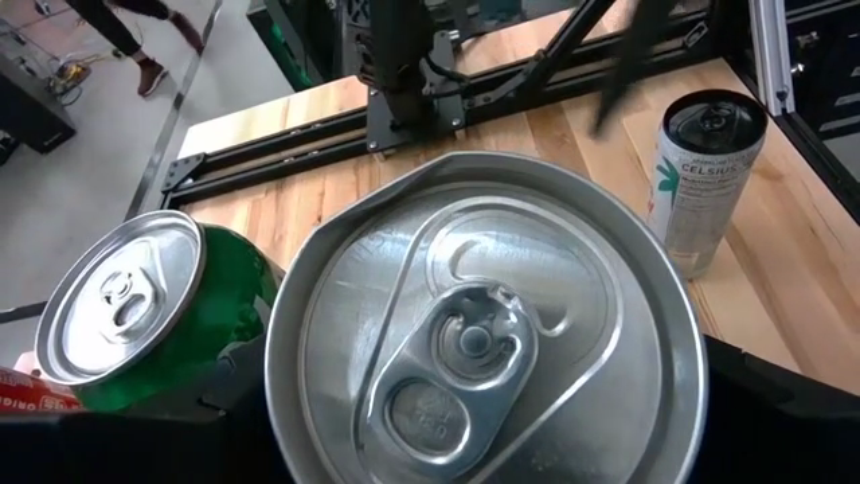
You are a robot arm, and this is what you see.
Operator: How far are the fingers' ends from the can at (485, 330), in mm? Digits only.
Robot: 42
